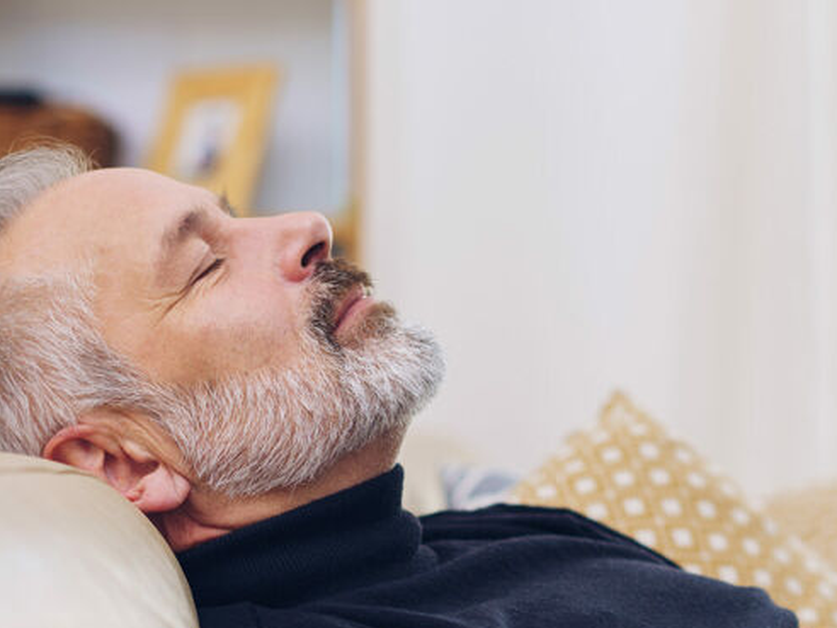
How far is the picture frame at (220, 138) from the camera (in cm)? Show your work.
Opposite edges: (271, 63), (235, 210)
Real size ≈ 30.9 cm
Size in the image = sqrt((271 - 235)^2 + (210 - 63)^2) = 151 px
Focal length ≈ 1470 px
Distance = focal length * real size / size in the image = 1470 * 30.9 / 151 = 300.8 cm
